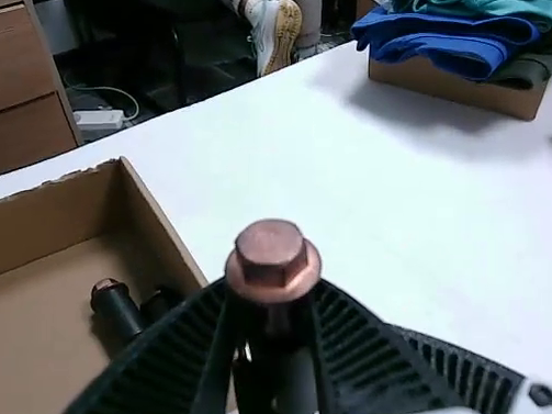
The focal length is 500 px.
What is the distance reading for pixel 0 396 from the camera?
23.6 cm

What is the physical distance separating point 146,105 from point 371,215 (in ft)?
3.770

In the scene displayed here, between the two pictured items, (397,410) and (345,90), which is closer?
(397,410)

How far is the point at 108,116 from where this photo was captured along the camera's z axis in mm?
1276

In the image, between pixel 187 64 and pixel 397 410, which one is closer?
pixel 397 410

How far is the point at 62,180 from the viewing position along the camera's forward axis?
0.272 m

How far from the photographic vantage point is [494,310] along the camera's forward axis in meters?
0.267

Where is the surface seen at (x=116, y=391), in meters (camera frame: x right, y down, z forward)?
(-0.027, 0.032, 0.088)

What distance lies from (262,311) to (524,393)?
0.057 meters

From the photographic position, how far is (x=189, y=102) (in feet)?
4.472

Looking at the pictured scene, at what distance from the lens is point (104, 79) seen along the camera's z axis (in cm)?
142.9

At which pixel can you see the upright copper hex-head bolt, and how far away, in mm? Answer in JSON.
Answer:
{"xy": [272, 261], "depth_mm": 110}

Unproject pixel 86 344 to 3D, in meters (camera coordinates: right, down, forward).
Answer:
(-0.095, 0.069, 0.255)

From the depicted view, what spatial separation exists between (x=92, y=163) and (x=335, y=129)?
0.178 meters

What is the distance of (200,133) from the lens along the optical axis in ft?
1.234

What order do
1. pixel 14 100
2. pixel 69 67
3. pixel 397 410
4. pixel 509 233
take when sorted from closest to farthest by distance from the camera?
1. pixel 397 410
2. pixel 509 233
3. pixel 14 100
4. pixel 69 67

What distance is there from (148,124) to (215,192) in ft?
0.306

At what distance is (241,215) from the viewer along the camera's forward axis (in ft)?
1.039
